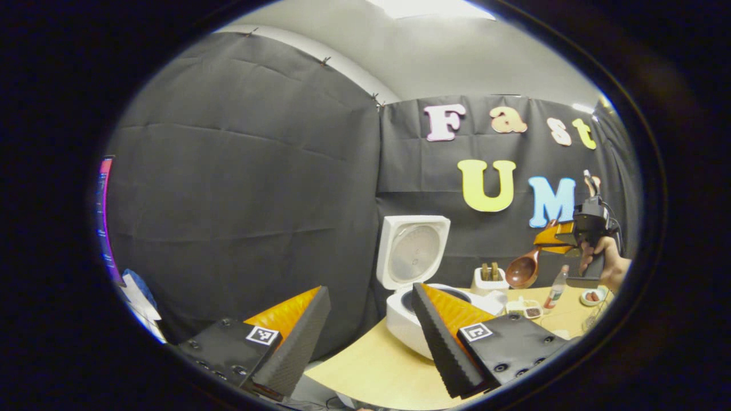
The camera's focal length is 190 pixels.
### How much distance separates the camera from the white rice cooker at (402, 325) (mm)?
~376 mm

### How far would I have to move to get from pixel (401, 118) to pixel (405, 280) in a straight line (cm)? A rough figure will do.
~112 cm

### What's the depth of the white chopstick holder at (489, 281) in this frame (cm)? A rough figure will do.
~48 cm

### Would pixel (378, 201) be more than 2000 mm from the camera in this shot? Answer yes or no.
No

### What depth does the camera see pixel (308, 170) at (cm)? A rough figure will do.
~75 cm

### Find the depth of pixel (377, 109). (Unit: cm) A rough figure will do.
~120 cm

